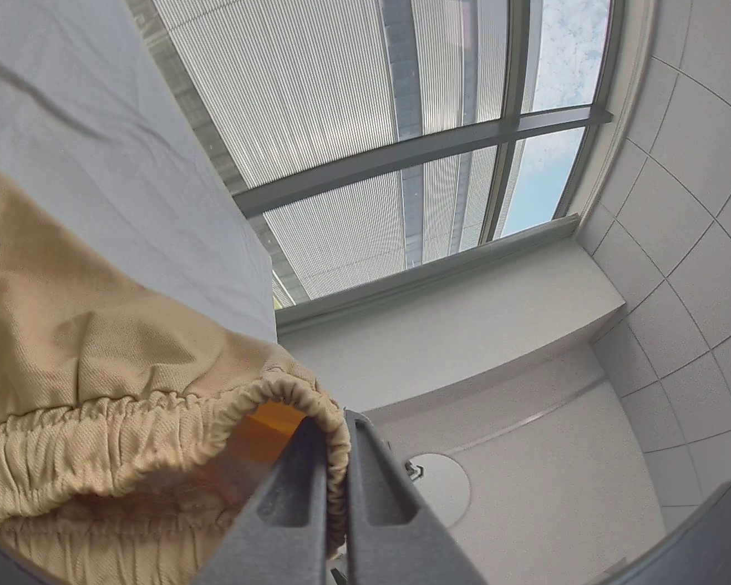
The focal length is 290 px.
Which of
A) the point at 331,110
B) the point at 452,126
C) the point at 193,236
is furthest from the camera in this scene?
the point at 452,126

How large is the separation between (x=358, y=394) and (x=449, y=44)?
214.8 centimetres

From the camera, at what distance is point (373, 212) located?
5.658 ft

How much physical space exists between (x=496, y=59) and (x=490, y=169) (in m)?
0.71

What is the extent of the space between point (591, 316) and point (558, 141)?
138.4cm

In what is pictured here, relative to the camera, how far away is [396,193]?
1.66 meters

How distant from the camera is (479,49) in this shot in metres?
1.12

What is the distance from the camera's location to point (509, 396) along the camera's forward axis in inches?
97.73

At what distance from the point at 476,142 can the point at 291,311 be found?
1671mm

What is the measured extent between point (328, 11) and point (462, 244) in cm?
189.1

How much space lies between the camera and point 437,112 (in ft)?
4.55

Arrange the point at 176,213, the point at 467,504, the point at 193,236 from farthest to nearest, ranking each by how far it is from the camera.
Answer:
the point at 467,504 → the point at 193,236 → the point at 176,213

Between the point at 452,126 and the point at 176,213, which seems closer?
the point at 176,213

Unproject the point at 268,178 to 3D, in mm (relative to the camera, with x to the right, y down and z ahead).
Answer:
(-516, -611, 1410)

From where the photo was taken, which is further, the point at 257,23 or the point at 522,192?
the point at 522,192

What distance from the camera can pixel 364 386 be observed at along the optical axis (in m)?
2.01

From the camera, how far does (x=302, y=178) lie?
1419 millimetres

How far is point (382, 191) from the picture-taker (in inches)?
63.32

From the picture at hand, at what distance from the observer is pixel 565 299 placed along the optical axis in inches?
84.68

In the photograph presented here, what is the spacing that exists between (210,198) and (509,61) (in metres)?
1.68

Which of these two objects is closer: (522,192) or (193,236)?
(193,236)

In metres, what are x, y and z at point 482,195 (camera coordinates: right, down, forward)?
(0.848, -0.674, 1.935)

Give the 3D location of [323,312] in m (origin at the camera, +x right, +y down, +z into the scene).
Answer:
(-0.311, 0.153, 2.136)
